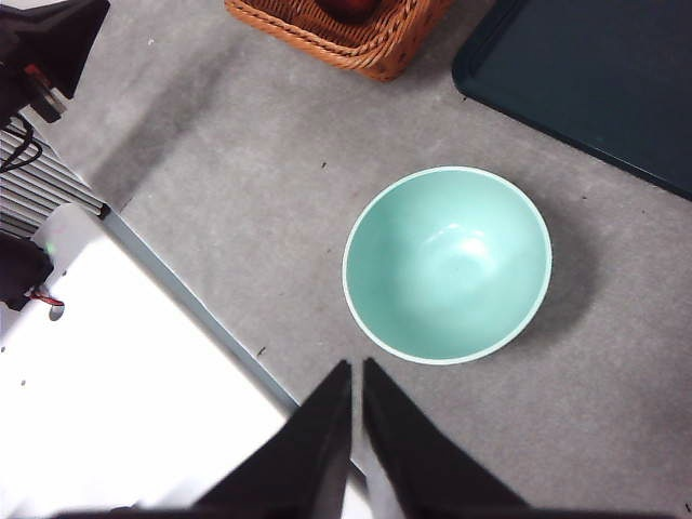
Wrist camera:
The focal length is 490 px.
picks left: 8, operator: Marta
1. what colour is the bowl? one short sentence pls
The bowl is a pale mint green.
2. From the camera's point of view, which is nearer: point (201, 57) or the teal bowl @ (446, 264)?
The teal bowl @ (446, 264)
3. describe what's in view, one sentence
A mint green bowl sits on a grey surface, with part of a wicker basket and a dark tray at the top, a white surface at lower left, and dark gripper fingers at the bottom edge.
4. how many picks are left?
8 picks
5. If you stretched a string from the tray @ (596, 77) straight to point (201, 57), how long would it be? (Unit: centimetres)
37.5 cm
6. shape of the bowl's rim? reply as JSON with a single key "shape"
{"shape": "round"}
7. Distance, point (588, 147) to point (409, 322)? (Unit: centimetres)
16.3 cm
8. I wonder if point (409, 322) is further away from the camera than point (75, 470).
Nope
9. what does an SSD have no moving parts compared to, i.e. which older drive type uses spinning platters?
Hard disk drive (HDD)
